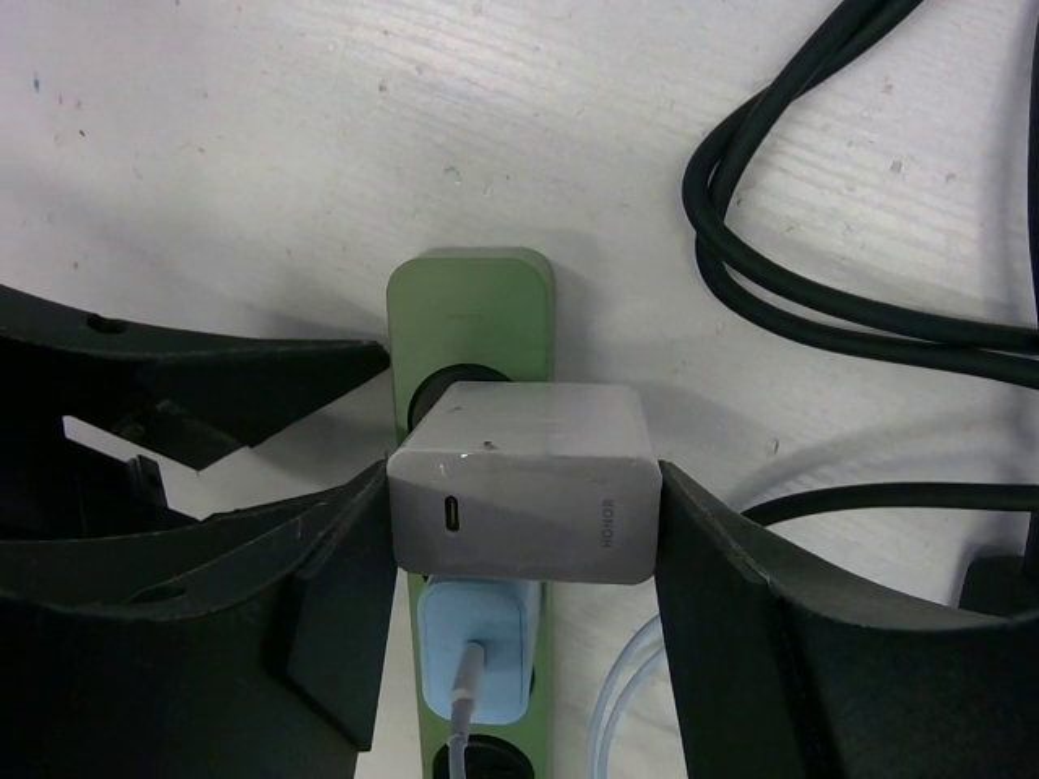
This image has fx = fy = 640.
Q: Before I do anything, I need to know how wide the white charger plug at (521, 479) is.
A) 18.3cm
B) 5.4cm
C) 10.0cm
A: B) 5.4cm
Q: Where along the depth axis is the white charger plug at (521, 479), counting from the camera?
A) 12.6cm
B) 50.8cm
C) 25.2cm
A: A) 12.6cm
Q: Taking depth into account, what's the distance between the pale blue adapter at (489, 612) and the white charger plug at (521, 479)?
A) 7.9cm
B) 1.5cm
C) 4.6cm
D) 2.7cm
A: C) 4.6cm
